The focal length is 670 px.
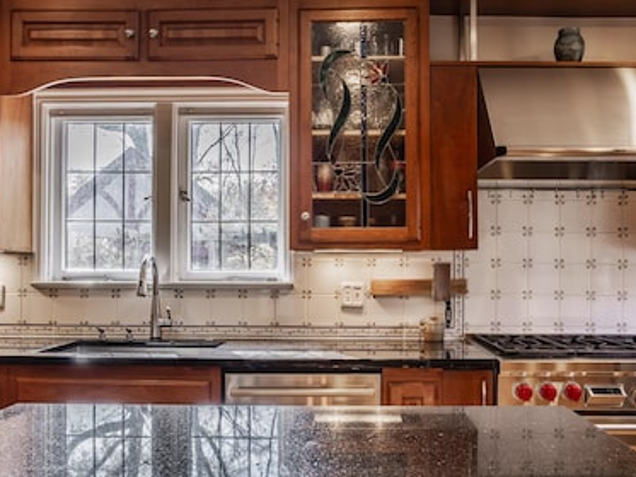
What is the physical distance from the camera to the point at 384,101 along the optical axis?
9.45ft

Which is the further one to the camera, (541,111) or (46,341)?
(46,341)

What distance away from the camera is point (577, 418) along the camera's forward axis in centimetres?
159

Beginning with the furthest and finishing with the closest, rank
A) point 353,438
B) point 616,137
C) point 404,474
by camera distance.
1. point 616,137
2. point 353,438
3. point 404,474

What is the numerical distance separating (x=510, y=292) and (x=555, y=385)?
28.9 inches

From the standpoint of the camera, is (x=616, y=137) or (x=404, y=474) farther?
(x=616, y=137)

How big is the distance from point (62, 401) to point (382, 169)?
1.59 meters

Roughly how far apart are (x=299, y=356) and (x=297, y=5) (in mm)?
1489

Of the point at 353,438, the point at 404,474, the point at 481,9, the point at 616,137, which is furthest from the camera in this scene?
the point at 481,9

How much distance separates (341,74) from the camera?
290 cm

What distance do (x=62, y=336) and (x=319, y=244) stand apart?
139 cm

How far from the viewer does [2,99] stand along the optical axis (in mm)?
3026

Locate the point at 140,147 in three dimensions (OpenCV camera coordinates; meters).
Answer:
(-0.89, -0.46, 3.43)

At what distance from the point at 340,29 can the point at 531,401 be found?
172cm

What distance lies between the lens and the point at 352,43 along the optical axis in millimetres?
2901

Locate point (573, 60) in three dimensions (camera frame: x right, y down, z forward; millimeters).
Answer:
(1125, -782, 2918)

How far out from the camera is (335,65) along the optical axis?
2.90m

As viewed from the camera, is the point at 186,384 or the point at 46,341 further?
the point at 46,341

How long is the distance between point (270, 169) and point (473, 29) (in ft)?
3.85

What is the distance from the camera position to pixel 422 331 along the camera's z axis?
2.99m

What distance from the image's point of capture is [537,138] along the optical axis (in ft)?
8.52

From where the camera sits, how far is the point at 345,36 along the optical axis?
2905 mm

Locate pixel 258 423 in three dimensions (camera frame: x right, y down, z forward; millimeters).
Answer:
(-135, 423, 1533)
